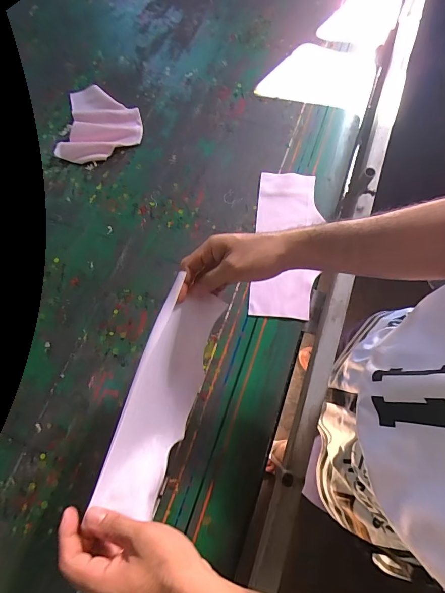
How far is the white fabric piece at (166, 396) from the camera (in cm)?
43.0
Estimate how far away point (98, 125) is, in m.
0.695
